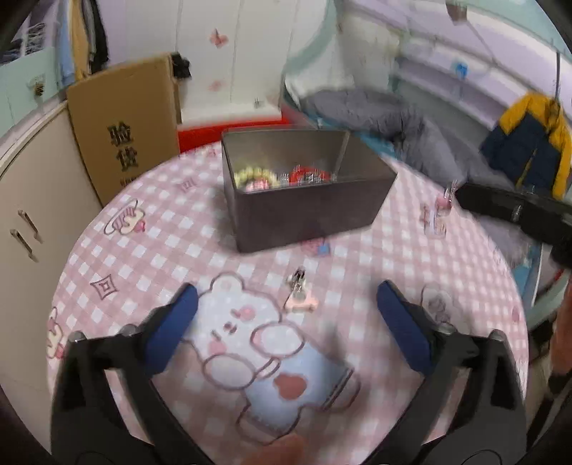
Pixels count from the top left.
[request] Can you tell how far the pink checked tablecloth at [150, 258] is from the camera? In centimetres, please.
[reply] 16.4 cm from the camera.
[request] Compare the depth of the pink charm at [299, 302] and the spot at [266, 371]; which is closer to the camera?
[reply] Closer: the spot at [266, 371]
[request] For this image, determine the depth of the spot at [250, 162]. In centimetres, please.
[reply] The depth is 22.3 cm.
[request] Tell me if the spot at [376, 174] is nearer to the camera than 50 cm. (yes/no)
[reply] Yes
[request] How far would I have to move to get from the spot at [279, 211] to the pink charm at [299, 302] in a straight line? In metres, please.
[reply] About 0.070 m, straight-line.
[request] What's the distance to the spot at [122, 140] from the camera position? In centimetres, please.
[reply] Its depth is about 66.0 cm.
